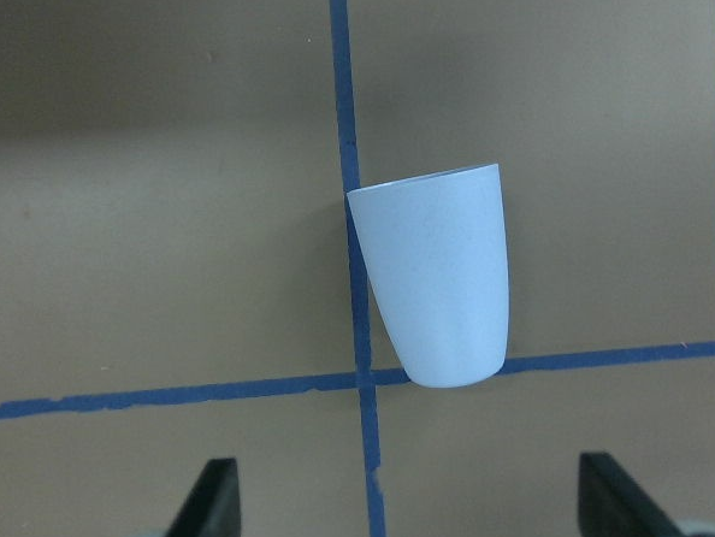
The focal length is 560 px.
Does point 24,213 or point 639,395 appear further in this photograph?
point 639,395

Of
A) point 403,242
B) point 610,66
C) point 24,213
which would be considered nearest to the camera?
point 403,242

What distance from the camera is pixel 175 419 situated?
32.1cm

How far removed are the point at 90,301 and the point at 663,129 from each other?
352mm

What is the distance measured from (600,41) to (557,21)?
29mm

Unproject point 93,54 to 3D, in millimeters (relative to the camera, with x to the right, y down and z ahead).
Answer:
(-144, -117, 305)

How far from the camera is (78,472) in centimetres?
31.8

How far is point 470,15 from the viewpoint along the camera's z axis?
1.060ft

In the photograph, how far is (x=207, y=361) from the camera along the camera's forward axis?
1.052 ft

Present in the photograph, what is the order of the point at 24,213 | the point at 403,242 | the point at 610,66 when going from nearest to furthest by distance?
the point at 403,242
the point at 24,213
the point at 610,66

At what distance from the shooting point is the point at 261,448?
1.072 ft

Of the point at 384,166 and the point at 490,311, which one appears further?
the point at 384,166

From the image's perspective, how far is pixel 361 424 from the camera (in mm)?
332

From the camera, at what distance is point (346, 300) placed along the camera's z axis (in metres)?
0.326

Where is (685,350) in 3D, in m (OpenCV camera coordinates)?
(0.206, 0.052, 0.349)

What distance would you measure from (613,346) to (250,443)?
227 millimetres

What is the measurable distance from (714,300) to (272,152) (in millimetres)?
287

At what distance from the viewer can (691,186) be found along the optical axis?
0.342m

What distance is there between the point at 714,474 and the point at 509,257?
19.8cm

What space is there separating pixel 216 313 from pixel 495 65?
0.711ft

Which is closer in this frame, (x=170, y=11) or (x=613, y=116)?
(x=170, y=11)

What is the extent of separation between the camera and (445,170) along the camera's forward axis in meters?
0.327

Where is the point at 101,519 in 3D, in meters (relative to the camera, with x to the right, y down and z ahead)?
(-0.146, 0.144, 0.321)
